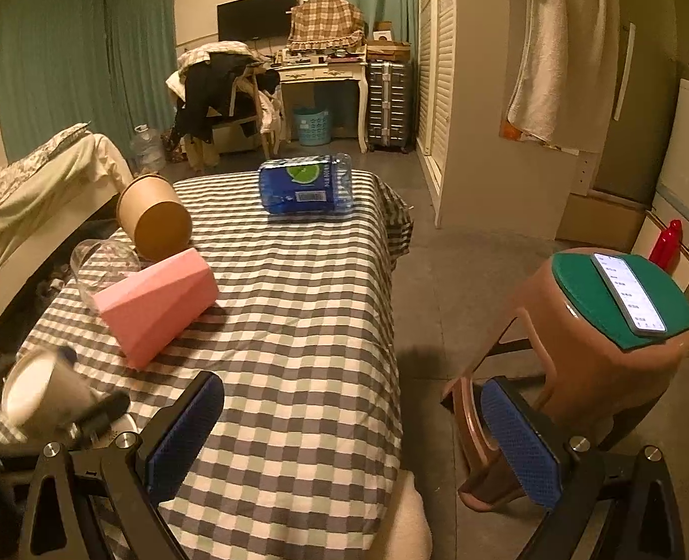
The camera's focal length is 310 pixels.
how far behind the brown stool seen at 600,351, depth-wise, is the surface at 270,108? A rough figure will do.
about 1423 millimetres
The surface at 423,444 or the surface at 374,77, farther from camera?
the surface at 374,77
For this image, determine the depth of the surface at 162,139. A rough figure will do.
about 2330 millimetres
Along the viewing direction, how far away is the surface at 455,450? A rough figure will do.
about 588 millimetres
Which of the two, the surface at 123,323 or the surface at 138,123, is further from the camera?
the surface at 138,123
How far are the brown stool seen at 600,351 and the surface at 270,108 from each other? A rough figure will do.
about 1977 millimetres
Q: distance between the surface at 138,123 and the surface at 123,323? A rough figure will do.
about 3757 millimetres
